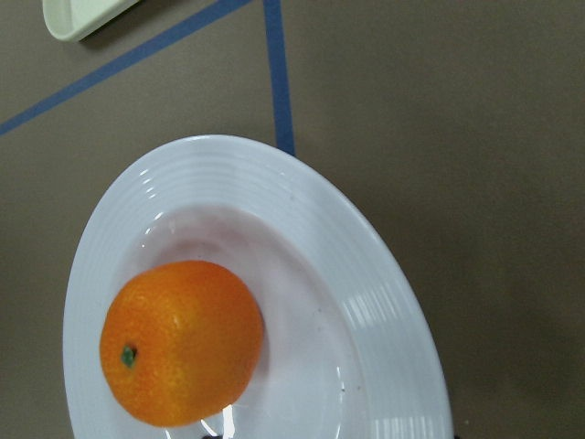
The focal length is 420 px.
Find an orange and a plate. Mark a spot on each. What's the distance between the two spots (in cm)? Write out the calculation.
Orange: pixel (184, 331), depth ≈ 16.6 cm
Plate: pixel (348, 368), depth ≈ 16.5 cm
Difference across the image ≈ 6.6 cm
Depth difference = 16.6 - 16.5 = 0.1 cm
Distance = √(difference across the image² + depth difference²) = √(6.6² + 0.1²) = 6.6 cm
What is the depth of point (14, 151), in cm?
36.5
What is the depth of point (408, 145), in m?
0.170
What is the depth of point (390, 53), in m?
0.174
